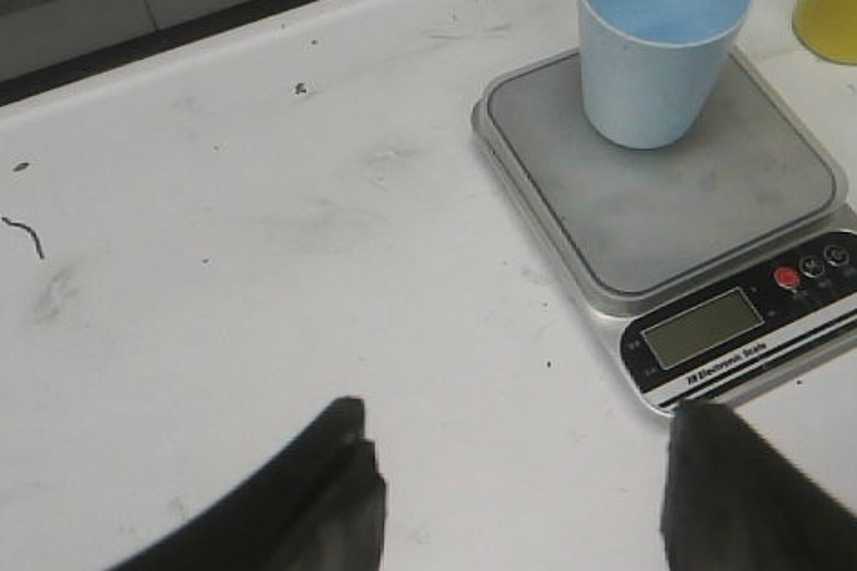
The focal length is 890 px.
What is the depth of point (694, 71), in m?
0.378
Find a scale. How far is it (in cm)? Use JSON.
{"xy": [720, 261], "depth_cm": 40.8}
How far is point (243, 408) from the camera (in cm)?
39.8
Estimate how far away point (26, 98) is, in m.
0.488
